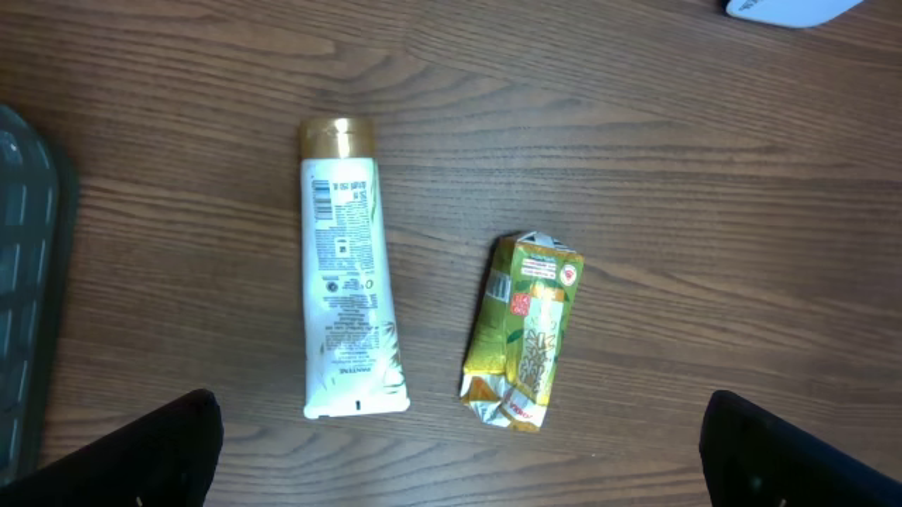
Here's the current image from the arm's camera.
> What's the camera's distance to the white tube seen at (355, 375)? In centimeters, please.
32.4 cm
> Is the fingertip distance to the barcode seen at (499, 280) shorter than 60 cm? Yes or no?
Yes
> Estimate how far the white tube sits to the left or right of the gripper tips. In centimeters, please.
Left by 6.8 cm
